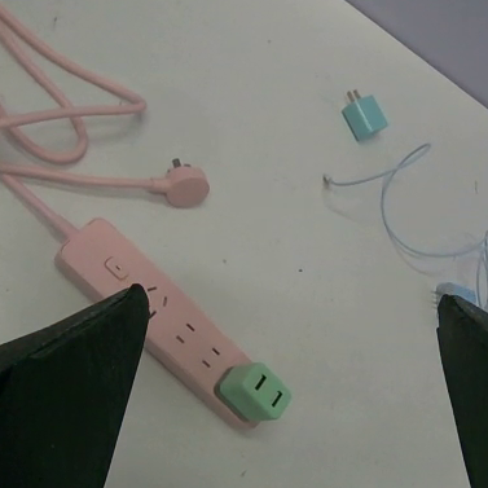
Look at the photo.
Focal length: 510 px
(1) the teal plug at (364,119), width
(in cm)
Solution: 4.2 cm.
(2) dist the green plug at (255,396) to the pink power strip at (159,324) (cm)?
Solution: 9.0 cm.
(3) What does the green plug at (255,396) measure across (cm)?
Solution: 5.1 cm.
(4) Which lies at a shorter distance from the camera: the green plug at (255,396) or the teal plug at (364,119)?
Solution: The green plug.
